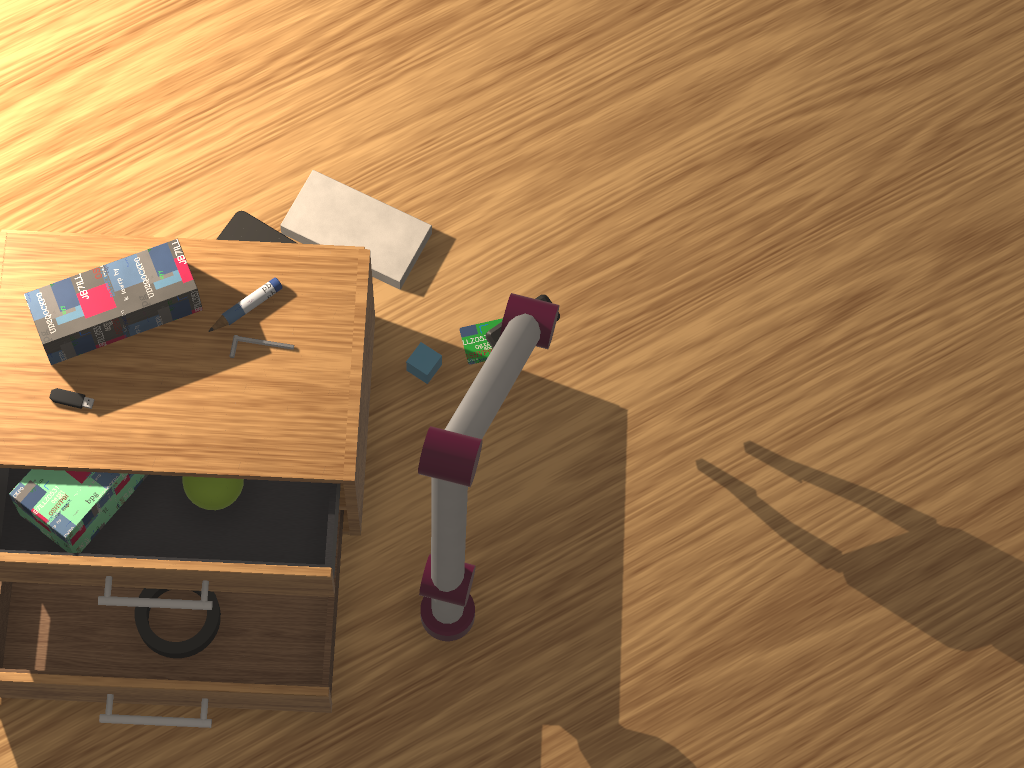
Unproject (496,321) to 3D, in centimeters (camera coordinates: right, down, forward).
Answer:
(-2.1, -8.3, 339.2)

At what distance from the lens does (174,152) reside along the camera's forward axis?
346.9 cm

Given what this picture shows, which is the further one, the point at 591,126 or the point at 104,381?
the point at 591,126

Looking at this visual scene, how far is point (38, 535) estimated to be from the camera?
10.329 ft

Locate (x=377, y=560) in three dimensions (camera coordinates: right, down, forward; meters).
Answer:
(-0.173, 0.227, 3.274)

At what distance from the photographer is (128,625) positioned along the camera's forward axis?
126.72 inches

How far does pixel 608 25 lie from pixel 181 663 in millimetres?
1071

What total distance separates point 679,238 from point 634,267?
7.5cm

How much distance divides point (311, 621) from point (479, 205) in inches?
24.55

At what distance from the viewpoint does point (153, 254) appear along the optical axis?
309.8 centimetres

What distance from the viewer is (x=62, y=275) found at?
316.0cm

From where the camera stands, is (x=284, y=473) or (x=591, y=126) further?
(x=591, y=126)

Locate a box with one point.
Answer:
(114, 301)

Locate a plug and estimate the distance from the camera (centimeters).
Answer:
[71, 398], 309.4 centimeters

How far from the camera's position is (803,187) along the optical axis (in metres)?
3.471

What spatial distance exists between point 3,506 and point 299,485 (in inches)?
14.39

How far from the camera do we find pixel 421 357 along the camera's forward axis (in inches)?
131.36

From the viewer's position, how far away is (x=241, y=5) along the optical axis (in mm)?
3550
